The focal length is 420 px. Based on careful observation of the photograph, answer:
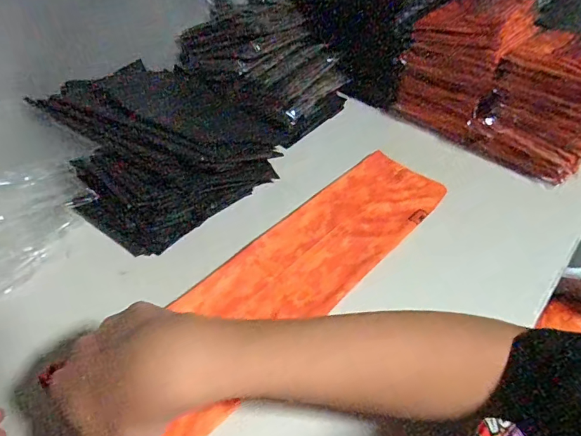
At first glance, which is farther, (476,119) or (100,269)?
(476,119)

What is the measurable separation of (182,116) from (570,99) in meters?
0.482

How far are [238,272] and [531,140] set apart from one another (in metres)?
0.418

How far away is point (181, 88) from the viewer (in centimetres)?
59.2

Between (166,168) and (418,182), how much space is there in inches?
12.62

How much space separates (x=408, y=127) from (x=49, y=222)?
1.682 feet

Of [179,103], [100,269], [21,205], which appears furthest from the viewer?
[179,103]

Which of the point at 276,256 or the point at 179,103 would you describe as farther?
the point at 179,103

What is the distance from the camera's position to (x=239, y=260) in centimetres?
45.7

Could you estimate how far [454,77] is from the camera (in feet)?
1.945

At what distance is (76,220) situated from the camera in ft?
1.559

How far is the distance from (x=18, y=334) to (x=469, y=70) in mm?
627

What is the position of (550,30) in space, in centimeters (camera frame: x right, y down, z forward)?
(35.6, -25.7, 57.9)

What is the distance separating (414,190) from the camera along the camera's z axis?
549 millimetres

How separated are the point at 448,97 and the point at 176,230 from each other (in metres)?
0.424

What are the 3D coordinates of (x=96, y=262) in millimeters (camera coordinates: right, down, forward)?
(-223, 52, 487)

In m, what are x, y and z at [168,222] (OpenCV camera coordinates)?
(-0.138, 0.005, 0.479)

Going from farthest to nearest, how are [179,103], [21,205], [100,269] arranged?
1. [179,103]
2. [100,269]
3. [21,205]

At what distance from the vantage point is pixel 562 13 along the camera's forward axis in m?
0.559

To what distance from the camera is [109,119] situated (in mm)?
514

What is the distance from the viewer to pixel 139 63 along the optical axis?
0.626 metres

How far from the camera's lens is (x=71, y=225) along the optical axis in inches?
18.58

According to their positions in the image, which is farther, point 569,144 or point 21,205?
point 569,144
